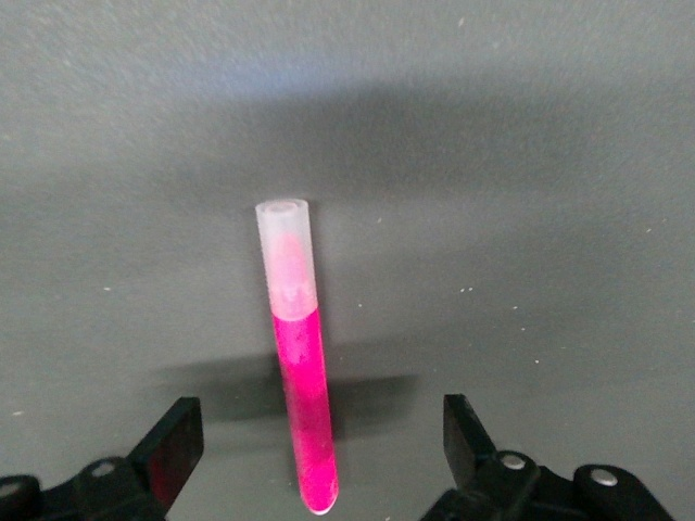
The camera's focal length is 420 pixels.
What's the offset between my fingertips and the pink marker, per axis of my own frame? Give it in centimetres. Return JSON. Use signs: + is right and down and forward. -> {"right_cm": -0.8, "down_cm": -2.7, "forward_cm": -1.5}
